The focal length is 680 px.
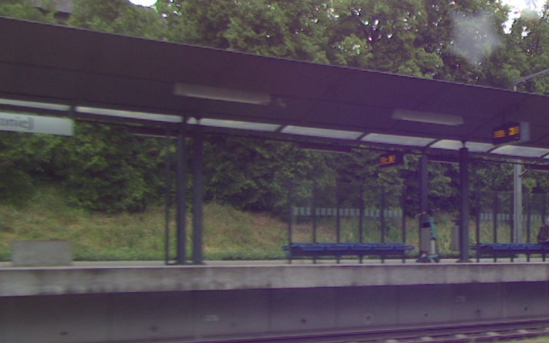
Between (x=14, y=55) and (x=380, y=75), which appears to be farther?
(x=380, y=75)

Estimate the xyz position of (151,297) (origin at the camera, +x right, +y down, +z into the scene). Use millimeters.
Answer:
(-1811, 1858, 10808)

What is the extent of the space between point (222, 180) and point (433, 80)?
24.0 metres

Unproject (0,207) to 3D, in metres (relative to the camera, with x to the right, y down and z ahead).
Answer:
(-10.80, 1.52, 30.61)

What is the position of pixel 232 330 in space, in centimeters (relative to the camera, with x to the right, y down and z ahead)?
(-65, 246, 1113)

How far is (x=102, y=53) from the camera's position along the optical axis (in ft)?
36.8

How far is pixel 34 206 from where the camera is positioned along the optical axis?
103 feet

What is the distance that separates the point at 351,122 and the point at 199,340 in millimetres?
6139

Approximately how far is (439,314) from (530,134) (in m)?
5.53

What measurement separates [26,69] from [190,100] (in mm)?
2577

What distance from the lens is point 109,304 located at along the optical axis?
10.6m

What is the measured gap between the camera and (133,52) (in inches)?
442

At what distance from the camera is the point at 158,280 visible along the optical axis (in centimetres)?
1015

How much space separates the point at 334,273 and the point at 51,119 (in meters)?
5.70

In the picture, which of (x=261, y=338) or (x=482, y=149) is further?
(x=482, y=149)

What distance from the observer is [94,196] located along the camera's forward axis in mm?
33075

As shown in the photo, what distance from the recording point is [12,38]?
424 inches

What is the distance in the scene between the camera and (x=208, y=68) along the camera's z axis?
1182 cm

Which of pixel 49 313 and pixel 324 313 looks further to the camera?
pixel 324 313

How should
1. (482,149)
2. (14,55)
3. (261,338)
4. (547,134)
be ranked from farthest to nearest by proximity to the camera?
(482,149) → (547,134) → (14,55) → (261,338)

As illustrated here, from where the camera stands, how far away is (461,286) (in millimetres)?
12545

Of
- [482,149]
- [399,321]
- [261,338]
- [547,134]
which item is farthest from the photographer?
[482,149]

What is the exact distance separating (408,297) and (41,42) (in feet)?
23.0
